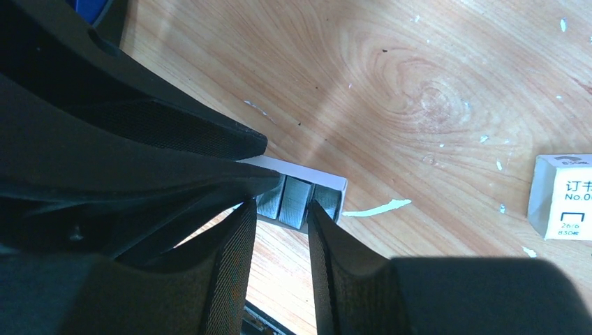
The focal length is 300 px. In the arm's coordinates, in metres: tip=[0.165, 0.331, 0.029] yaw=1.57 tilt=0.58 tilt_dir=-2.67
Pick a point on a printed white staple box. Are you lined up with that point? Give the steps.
Printed white staple box: pixel (562, 199)
Where the gripper would land: (281, 204)
Gap right in the picture ≈ 0.111 m
Gap up in the picture ≈ 0.020 m
Picture right, in the arm's axes = (cos(yaw), sin(yaw)) = (cos(1.57), sin(1.57)) = (0.001, 1.000)
Picture up, in the arm's axes = (-sin(yaw), cos(yaw)) = (-1.000, 0.001)
Move = gap right * picture right + gap up * picture up = 0.111 * (0.001, 1.000) + 0.020 * (-1.000, 0.001) = (-0.020, 0.111) m
Goal = tip + move = (0.165, 0.331) + (-0.020, 0.111) = (0.145, 0.442) m
Distance to move = sqrt((-0.020)^2 + 0.111^2) = 0.113 m
Lined up (within 0.02 m)? 0.113 >= 0.02, so no
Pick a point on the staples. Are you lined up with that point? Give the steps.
Staples: pixel (297, 201)
Where the gripper would land: (281, 204)
Gap right in the picture ≈ 0.008 m
Gap up in the picture ≈ 0.002 m
Picture right, in the arm's axes = (cos(yaw), sin(yaw)) = (cos(1.57), sin(1.57)) = (0.001, 1.000)
Picture up, in the arm's axes = (-sin(yaw), cos(yaw)) = (-1.000, 0.001)
Move = gap right * picture right + gap up * picture up = 0.008 * (0.001, 1.000) + 0.002 * (-1.000, 0.001) = (-0.002, 0.008) m
Goal = tip + move = (0.165, 0.331) + (-0.002, 0.008) = (0.163, 0.339) m
Distance to move = sqrt((-0.002)^2 + 0.008^2) = 0.008 m
Lined up (within 0.02 m)? 0.008 < 0.02, so yes
